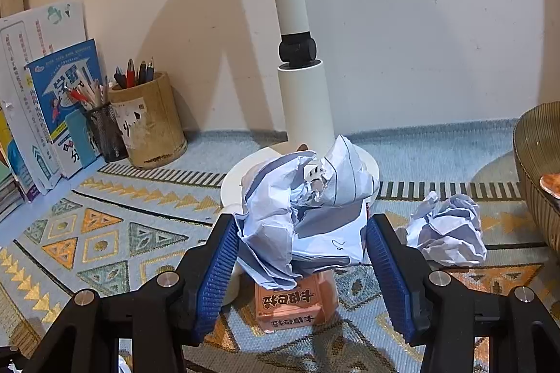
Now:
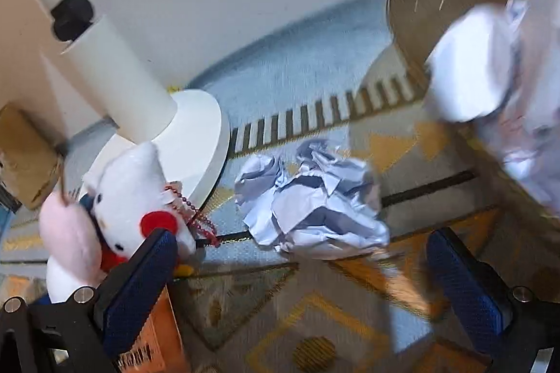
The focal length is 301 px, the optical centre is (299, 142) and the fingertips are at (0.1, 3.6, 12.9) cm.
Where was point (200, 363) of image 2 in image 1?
[334, 318]
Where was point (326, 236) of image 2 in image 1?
[462, 242]
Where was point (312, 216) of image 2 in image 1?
[458, 229]
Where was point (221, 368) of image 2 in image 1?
[354, 323]
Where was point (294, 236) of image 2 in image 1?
[444, 239]
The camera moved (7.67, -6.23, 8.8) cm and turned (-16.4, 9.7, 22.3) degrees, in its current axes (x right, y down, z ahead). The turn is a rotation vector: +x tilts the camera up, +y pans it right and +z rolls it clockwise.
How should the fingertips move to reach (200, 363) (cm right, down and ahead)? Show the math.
Match in image 1: (334, 318)
Lens distortion: too large to triangulate
Depth ≈ 12.1 cm
Right of the camera ≈ -5.2 cm
Down from the camera ≈ 11.7 cm
Offset = (right, down, depth) − fingertips = (-5.2, 11.7, 12.1) − (0.1, 3.6, 12.9) = (-5.3, 8.1, -0.8) cm
Between the fingers? no
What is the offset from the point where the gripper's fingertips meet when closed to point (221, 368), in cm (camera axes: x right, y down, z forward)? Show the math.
Match in image 1: (354, 323)
Lens distortion: too large to triangulate
Depth ≈ 11.6 cm
Right of the camera ≈ -3.9 cm
Down from the camera ≈ 11.4 cm
Offset = (right, down, depth) − fingertips = (-3.9, 11.4, 11.6) − (0.1, 3.6, 12.9) = (-4.0, 7.8, -1.3) cm
Between the fingers? no
